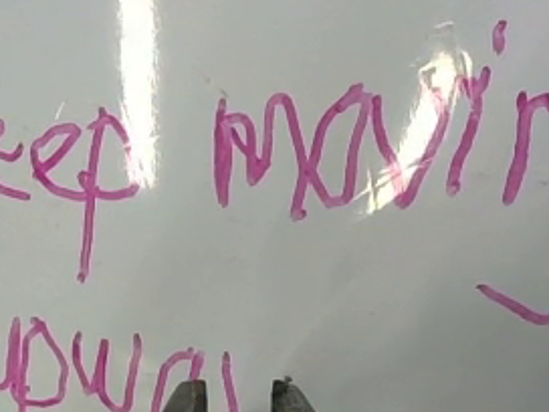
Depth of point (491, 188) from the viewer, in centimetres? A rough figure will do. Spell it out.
Seventeen centimetres.
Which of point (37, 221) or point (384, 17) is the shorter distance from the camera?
Point (384, 17).
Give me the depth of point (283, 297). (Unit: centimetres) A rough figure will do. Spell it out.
Twenty centimetres.
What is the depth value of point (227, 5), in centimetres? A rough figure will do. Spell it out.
Nineteen centimetres.
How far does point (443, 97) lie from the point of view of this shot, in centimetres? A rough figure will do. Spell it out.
Seventeen centimetres.
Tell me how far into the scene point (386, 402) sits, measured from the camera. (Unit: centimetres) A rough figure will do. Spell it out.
Nineteen centimetres.
